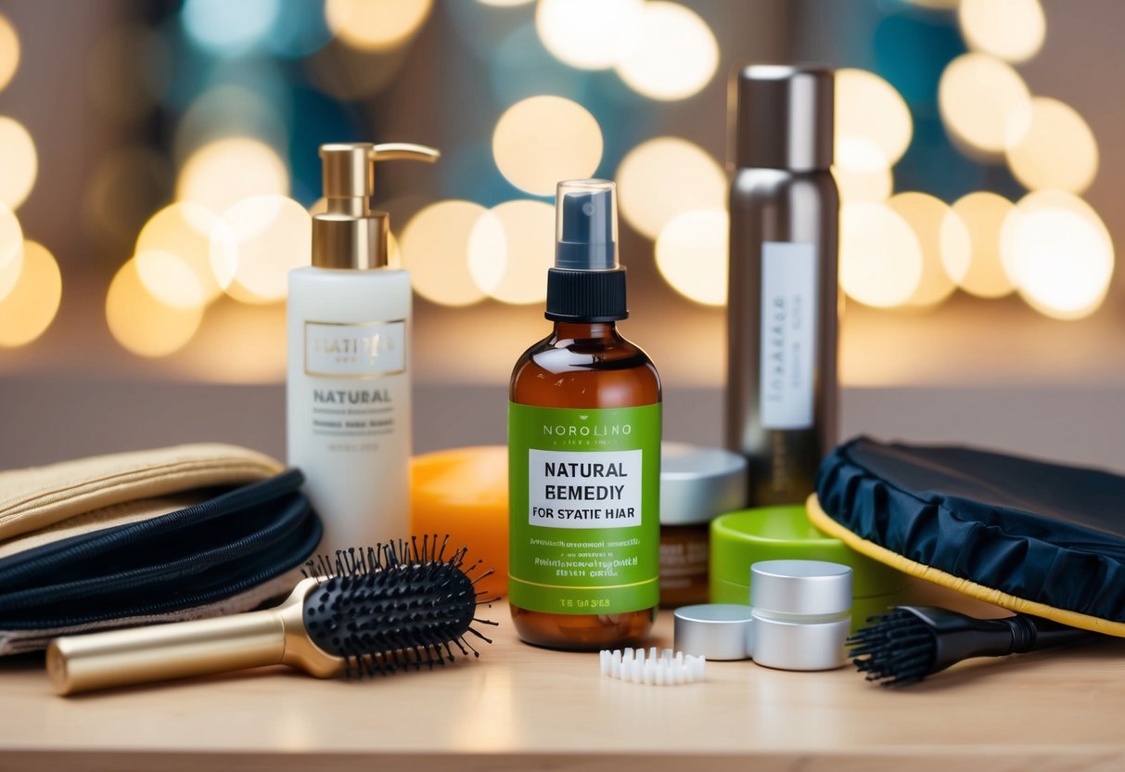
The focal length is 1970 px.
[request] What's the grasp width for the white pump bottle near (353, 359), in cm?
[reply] 4.0 centimetres.
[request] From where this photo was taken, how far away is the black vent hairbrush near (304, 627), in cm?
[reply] 59.0 centimetres.
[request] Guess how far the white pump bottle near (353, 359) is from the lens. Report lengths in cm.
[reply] 66.7 centimetres.
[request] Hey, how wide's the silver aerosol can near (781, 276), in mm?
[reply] 39 millimetres.
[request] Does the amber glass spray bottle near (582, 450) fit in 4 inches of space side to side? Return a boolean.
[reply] True
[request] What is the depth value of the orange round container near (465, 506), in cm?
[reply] 68.9 centimetres.
